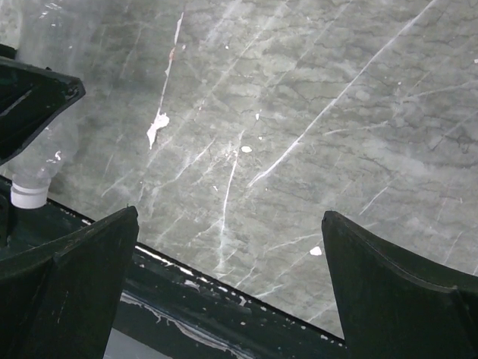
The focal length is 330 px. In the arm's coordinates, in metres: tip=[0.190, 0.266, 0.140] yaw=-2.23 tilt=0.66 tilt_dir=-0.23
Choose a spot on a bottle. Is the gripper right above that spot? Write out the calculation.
Bottle: at (61, 17)
Going straight down, the gripper lands at: (283, 156)
Gap right in the image: about -0.199 m
Gap up in the image: about 0.114 m
Image right, in the arm's axes = (cos(yaw), sin(yaw)) = (cos(-2.23), sin(-2.23)) = (-0.612, -0.790)
Image up, in the arm's axes = (-sin(yaw), cos(yaw)) = (0.790, -0.612)
Move = gap right * image right + gap up * image up = -0.199 * (-0.612, -0.790) + 0.114 * (0.790, -0.612) = (0.212, 0.087) m
New position = tip + move = (0.190, 0.266) + (0.212, 0.087) = (0.402, 0.353) m
Length of the move = sqrt(0.212^2 + 0.087^2) = 0.229 m
Lined up (within 0.02 m)? 0.229 >= 0.02, so no
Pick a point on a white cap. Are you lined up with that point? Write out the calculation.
White cap: at (28, 197)
Going straight down, the gripper lands at: (283, 156)
Gap right in the image: about -0.260 m
Gap up in the image: about -0.057 m
Image right, in the arm's axes = (cos(yaw), sin(yaw)) = (cos(-2.23), sin(-2.23)) = (-0.612, -0.790)
Image up, in the arm's axes = (-sin(yaw), cos(yaw)) = (0.790, -0.612)
Move = gap right * image right + gap up * image up = -0.260 * (-0.612, -0.790) + (-0.057) * (0.790, -0.612) = (0.114, 0.240) m
New position = tip + move = (0.190, 0.266) + (0.114, 0.240) = (0.304, 0.506) m
Length of the move = sqrt(0.114^2 + 0.240^2) = 0.266 m
Lined up (within 0.02 m)? 0.266 >= 0.02, so no
